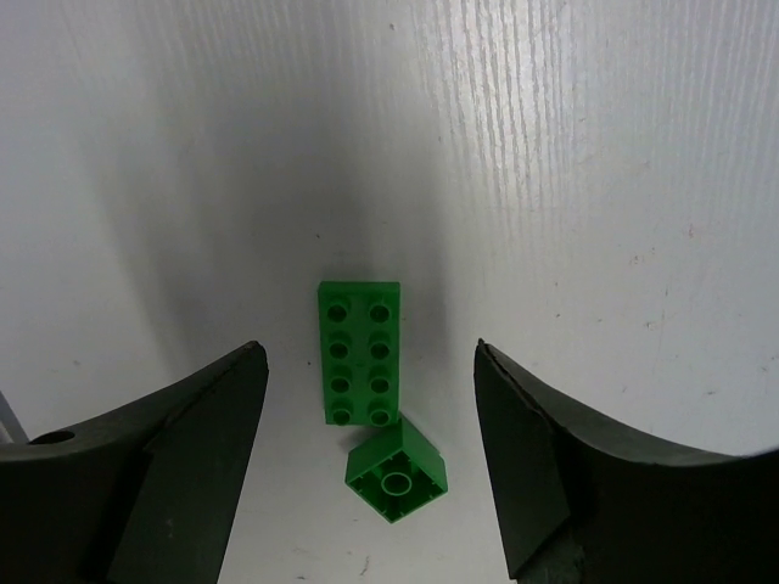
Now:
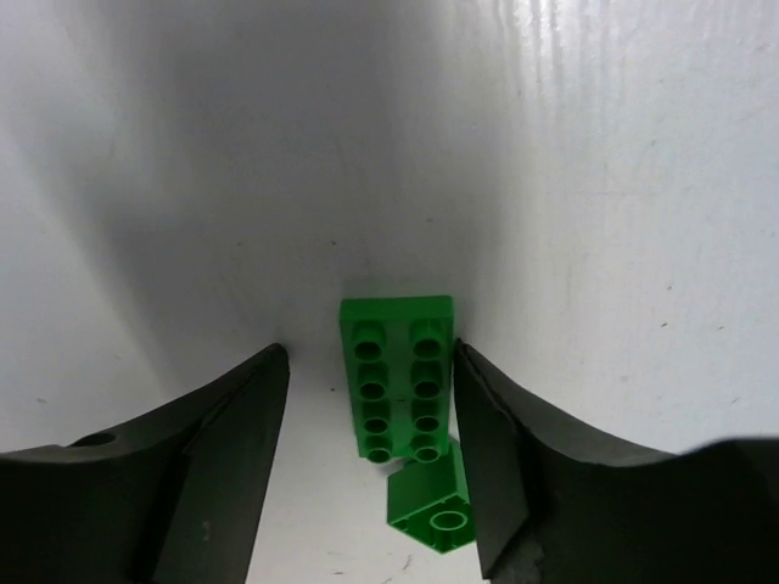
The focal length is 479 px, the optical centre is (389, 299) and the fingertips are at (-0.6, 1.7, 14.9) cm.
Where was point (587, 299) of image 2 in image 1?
[498, 290]
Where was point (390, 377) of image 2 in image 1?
[352, 343]
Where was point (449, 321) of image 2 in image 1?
[397, 302]
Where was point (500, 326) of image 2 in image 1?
[436, 309]
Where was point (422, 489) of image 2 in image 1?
[376, 452]
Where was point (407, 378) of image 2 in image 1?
[366, 350]
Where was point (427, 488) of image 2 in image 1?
[380, 450]
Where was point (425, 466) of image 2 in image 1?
[379, 430]
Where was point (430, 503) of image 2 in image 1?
[379, 460]
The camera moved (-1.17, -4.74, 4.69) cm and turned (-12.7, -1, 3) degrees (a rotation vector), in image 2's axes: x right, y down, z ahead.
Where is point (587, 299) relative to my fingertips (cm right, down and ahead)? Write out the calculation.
In image 1: (498, 290)
Lens distortion: small
Corrected for the turn = (498, 290) rotated by (12.7, 1, -3) degrees = (507, 175)
Shift in y = 175 − 299 = -124 px
Pixels from centre = 175 − 299 = -124 px
Depth = (focal length × move down − pixels from centre × move ahead) ÷ shift = (479 × (-4.74) − (-124) × 4.69) ÷ (-124) = (-2270.46 − (-581.56)) ÷ (-124) = -1688.9 ÷ (-124) = 13.6 cm
Right of the camera = (x − centre x) × depth ÷ focal length = (587 − 389) × 13.6 ÷ 479 = 5.6 cm
Down from the camera = (y − centre y) × depth ÷ focal length = (299 − 299) × 13.6 ÷ 479 = 0.0 cm
Offset = (right, down, depth) − fingertips = (5.6, 0.0, 13.6) − (-0.6, 1.7, 14.9) = (6.2, -1.7, -1.3) cm
Is that point where the fingertips would close? no
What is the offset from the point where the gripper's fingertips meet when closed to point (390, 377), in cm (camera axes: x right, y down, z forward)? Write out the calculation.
In image 1: (352, 343)
Lens distortion: small
Corrected for the turn = (352, 343) rotated by (12.7, 1, -3) degrees = (360, 238)
Shift in y = 238 − 377 = -139 px
Pixels from centre = 238 − 299 = -61 px
Depth = (focal length × move down − pixels from centre × move ahead) ÷ shift = (479 × (-4.74) − (-61) × 4.69) ÷ (-139) = (-2270.46 − (-286.09)) ÷ (-139) = -1984.37 ÷ (-139) = 14.3 cm
Right of the camera = (x − centre x) × depth ÷ focal length = (390 − 389) × 14.3 ÷ 479 = 0.0 cm
Down from the camera = (y − centre y) × depth ÷ focal length = (377 − 299) × 14.3 ÷ 479 = 2.3 cm
Offset = (right, down, depth) − fingertips = (0.0, 2.3, 14.3) − (-0.6, 1.7, 14.9) = (0.6, 0.6, -0.6) cm
Is that point where the fingertips would close? yes
